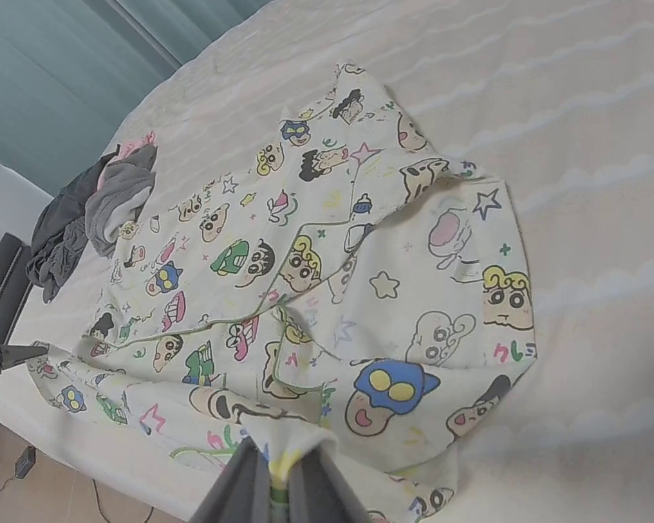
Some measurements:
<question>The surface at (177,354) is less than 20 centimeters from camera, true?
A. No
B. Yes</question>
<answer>A</answer>
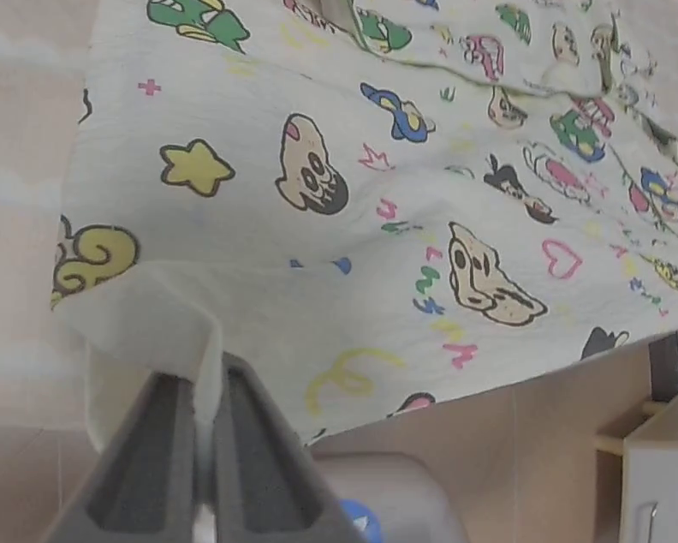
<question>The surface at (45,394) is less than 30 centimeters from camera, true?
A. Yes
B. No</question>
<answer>A</answer>
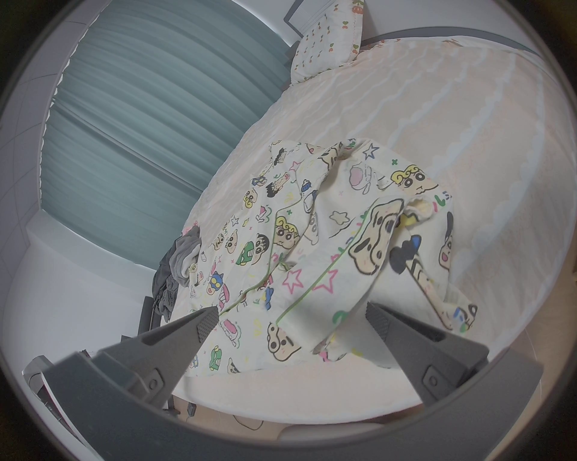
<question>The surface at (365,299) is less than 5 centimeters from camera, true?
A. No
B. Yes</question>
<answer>A</answer>
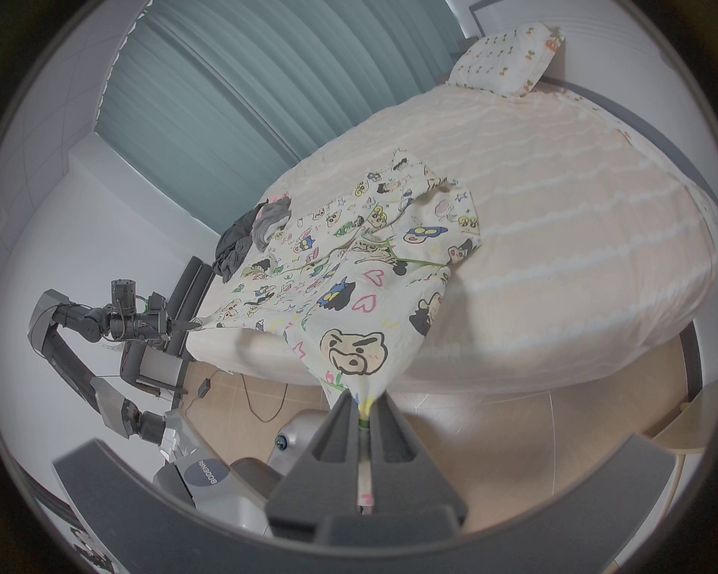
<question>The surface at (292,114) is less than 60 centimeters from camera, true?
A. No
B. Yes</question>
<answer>A</answer>
